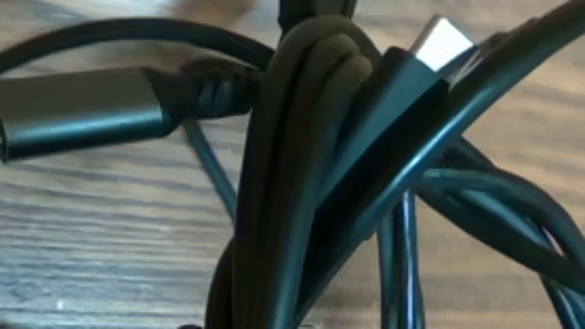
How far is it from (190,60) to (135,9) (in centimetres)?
1.9

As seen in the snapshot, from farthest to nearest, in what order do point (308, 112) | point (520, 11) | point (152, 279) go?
point (520, 11) > point (152, 279) > point (308, 112)

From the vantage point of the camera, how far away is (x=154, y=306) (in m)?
0.191

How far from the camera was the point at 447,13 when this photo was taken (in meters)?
0.201

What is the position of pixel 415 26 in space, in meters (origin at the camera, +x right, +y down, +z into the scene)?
(0.035, -0.040, 0.198)

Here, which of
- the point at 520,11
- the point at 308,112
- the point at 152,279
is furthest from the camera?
the point at 520,11

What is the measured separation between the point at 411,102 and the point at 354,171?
1.1 centimetres

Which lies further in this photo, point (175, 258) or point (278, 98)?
point (175, 258)

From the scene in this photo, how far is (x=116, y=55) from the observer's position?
17.1cm

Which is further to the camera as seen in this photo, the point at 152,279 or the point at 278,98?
the point at 152,279

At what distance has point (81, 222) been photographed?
17.8cm

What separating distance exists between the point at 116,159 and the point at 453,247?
0.360 feet

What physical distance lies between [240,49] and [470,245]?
0.329 ft

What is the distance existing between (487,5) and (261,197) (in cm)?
14.7

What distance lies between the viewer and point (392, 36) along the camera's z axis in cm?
19.6

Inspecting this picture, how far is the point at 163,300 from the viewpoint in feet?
0.629

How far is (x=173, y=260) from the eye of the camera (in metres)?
0.190

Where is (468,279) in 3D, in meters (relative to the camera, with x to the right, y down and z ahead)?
(0.056, 0.037, 0.226)

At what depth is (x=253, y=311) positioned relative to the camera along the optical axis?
0.076m

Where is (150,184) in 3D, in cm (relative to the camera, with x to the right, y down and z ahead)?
(-3.8, 0.5, 18.2)

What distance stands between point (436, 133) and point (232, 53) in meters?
0.102

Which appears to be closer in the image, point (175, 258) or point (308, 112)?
point (308, 112)

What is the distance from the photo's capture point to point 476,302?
0.230 meters
